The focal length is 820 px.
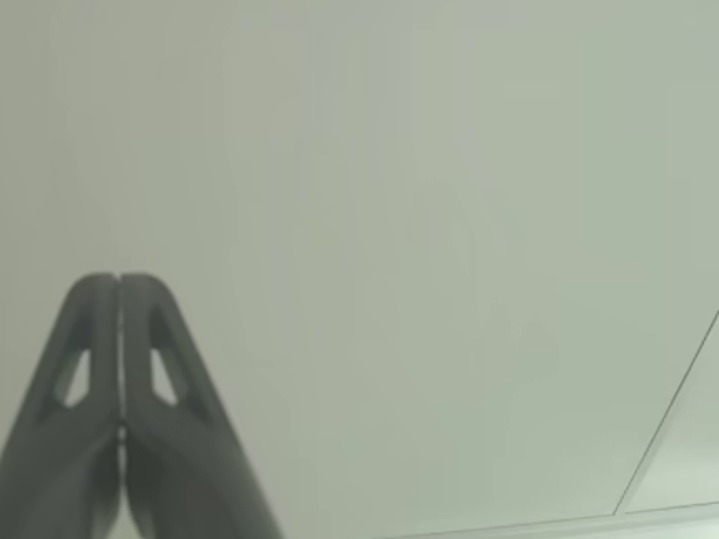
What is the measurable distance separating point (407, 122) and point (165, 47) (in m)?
0.240

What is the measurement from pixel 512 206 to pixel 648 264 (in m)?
0.202

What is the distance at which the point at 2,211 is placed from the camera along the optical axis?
2.360 feet

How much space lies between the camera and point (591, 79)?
81.2 centimetres

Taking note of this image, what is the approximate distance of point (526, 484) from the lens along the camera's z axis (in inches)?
50.00

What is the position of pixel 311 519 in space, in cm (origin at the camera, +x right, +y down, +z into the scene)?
(-7.3, 34.6, 120.1)

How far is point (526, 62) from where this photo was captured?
780 millimetres

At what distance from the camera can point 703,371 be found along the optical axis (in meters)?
1.185

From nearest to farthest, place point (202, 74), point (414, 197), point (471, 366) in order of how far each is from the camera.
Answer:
point (202, 74), point (414, 197), point (471, 366)

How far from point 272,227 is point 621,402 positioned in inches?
22.67

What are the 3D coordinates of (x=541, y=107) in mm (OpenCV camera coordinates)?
(162, -151, 820)

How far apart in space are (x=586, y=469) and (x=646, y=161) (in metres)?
0.532

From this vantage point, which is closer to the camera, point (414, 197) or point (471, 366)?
point (414, 197)

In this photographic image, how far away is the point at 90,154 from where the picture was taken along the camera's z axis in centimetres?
70.7

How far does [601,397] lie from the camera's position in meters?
1.168

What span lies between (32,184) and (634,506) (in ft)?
3.433

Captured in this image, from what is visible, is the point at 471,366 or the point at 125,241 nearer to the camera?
the point at 125,241

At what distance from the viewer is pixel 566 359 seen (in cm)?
109.1

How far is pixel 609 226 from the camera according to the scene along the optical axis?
37.56 inches

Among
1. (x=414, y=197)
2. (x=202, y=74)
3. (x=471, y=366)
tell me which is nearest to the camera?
(x=202, y=74)

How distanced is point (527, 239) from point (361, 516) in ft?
1.653

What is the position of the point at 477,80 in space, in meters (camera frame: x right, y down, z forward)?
(0.102, -0.169, 0.777)
